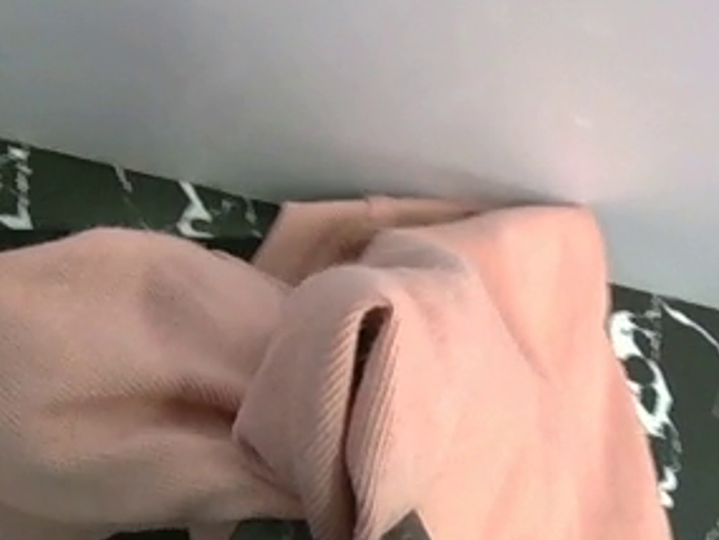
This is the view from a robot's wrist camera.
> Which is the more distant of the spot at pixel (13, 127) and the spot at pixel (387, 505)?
The spot at pixel (13, 127), I'd say.
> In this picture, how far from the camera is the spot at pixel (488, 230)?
Somewhere near 10.0 inches.
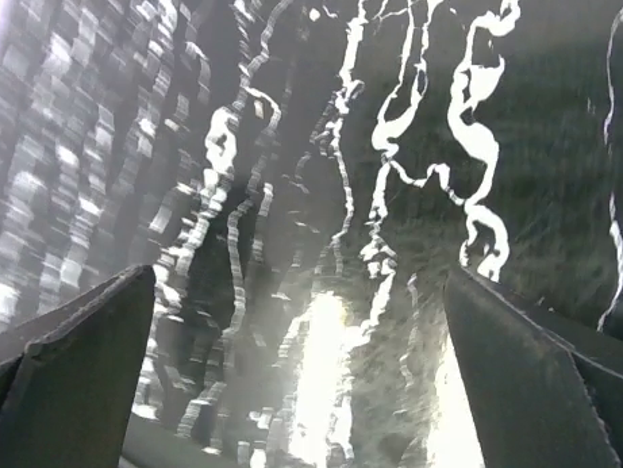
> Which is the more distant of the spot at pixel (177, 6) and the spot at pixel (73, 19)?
The spot at pixel (73, 19), I'd say.
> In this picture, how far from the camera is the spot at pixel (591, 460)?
Somewhere near 3.1 inches.
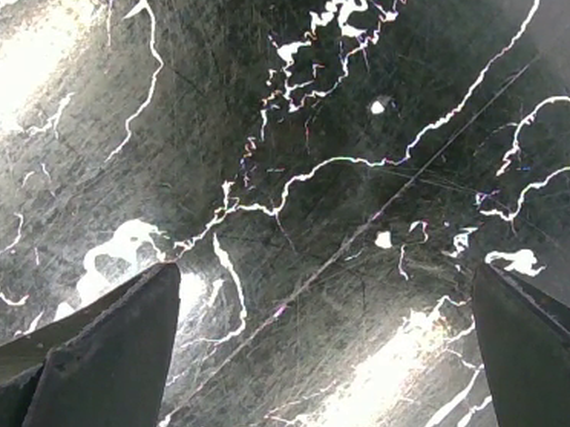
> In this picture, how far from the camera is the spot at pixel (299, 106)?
Somewhere near 8.4 inches.
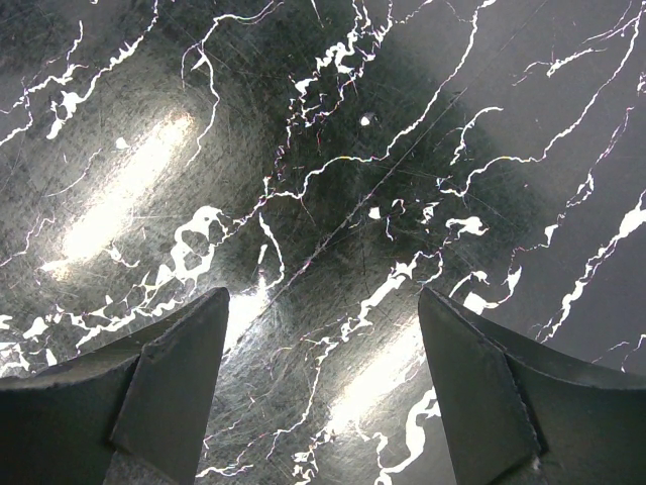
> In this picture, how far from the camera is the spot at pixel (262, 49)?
Somewhere near 7.9 inches.
